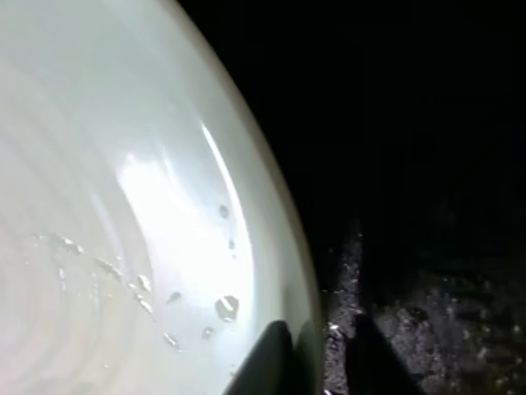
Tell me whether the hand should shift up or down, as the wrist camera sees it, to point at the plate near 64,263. up
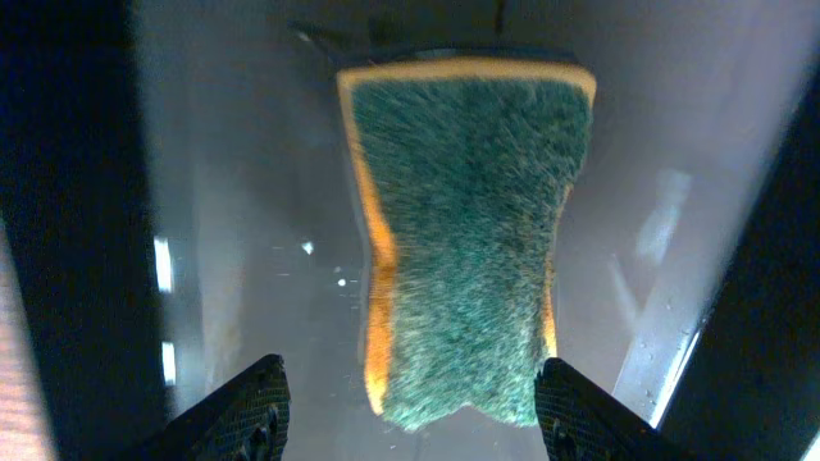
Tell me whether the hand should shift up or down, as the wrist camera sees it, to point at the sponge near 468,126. up
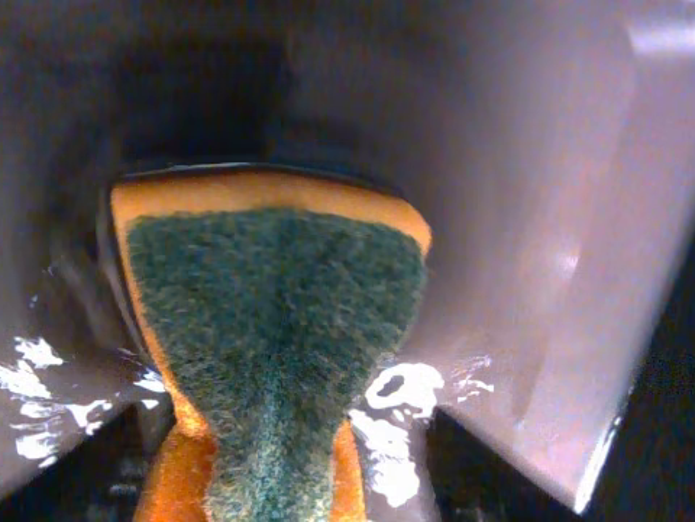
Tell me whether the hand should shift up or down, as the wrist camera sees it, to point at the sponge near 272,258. up
